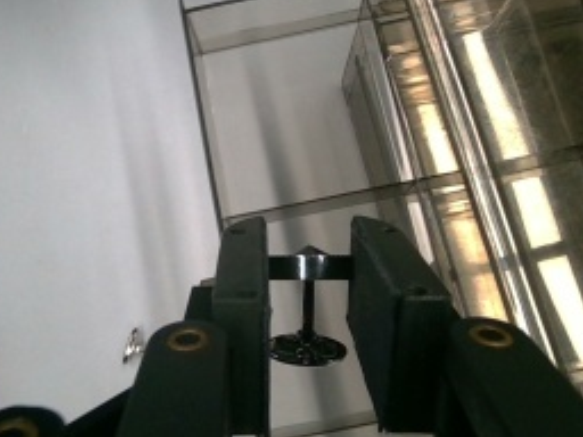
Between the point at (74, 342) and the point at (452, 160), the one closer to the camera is the point at (452, 160).
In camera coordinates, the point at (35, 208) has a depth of 25 centimetres.
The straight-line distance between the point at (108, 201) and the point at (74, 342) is 7 centimetres.
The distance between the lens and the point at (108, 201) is 25 centimetres.
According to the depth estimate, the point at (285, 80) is 27 centimetres from the camera.
